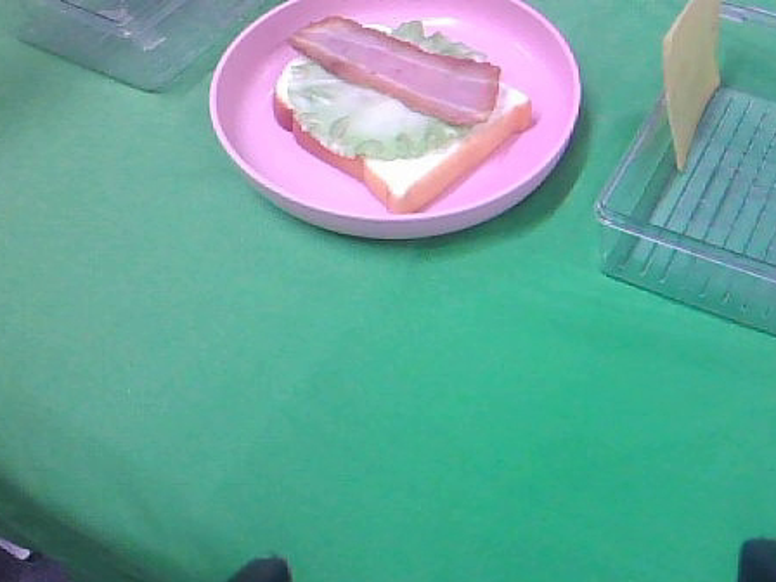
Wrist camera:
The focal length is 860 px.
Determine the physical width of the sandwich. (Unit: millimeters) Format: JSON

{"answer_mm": 136}

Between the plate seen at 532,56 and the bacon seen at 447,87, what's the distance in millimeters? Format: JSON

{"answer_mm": 75}

